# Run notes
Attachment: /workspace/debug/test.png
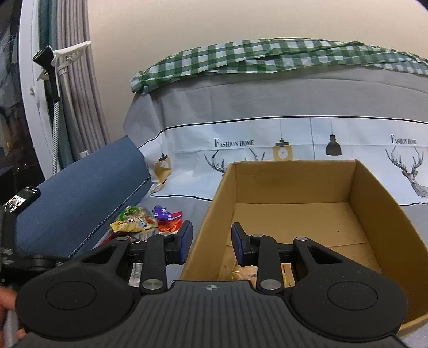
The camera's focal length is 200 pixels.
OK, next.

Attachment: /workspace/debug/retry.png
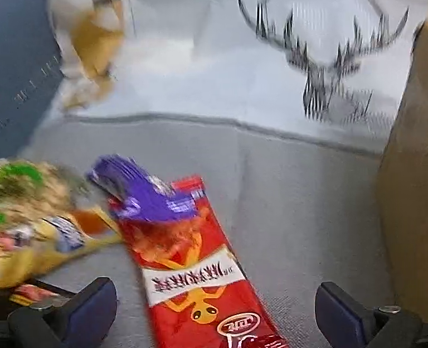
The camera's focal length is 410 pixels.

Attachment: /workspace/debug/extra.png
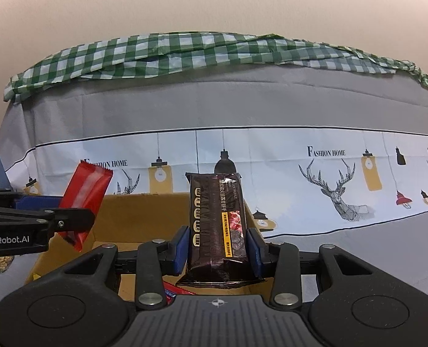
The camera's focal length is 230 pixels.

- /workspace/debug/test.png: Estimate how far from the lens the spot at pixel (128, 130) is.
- Around 68.1cm
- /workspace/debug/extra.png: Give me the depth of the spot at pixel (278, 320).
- Around 4.7cm
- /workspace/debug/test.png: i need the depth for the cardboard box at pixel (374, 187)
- Around 26.4cm
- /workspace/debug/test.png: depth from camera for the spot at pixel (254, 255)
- Around 9.2cm
